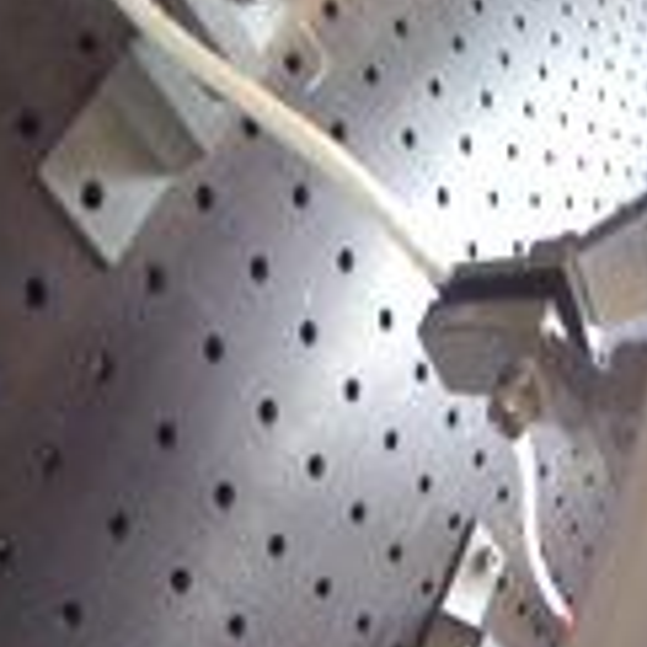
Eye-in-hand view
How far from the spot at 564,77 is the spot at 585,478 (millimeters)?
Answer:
Looks like 174 millimetres.
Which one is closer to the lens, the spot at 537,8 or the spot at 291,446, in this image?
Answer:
Closer: the spot at 291,446
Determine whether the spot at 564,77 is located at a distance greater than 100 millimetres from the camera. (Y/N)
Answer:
Y
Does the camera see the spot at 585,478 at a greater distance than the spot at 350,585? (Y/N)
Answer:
Y
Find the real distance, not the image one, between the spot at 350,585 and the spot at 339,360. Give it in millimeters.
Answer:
63 millimetres or so.
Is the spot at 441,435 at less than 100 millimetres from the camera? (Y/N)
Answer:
N
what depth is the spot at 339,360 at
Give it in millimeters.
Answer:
Looks like 194 millimetres.
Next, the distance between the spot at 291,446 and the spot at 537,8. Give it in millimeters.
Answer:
217 millimetres or so.
